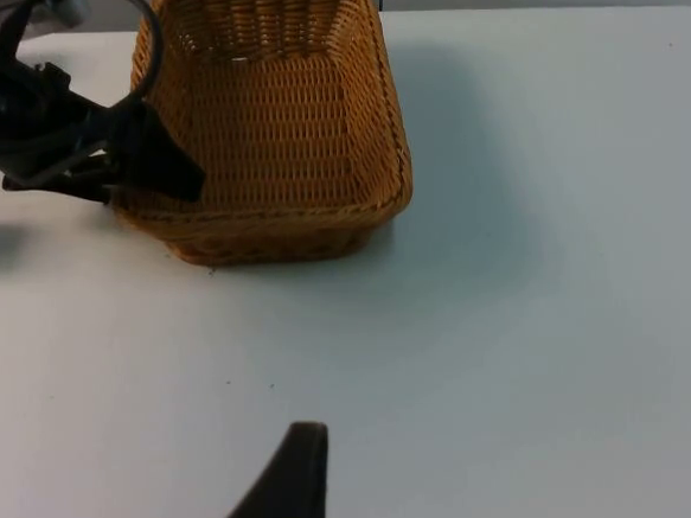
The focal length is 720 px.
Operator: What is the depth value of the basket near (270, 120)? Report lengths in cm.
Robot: Looks like 62.3cm.
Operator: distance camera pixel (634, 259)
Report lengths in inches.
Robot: Its depth is about 20.6in.
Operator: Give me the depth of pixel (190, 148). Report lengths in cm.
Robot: I'd say 59.5cm.
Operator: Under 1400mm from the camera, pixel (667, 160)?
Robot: yes
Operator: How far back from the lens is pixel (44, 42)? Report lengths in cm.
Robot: It's 71.2cm away.
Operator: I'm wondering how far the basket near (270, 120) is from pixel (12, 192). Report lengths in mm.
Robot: Best guess: 211mm.
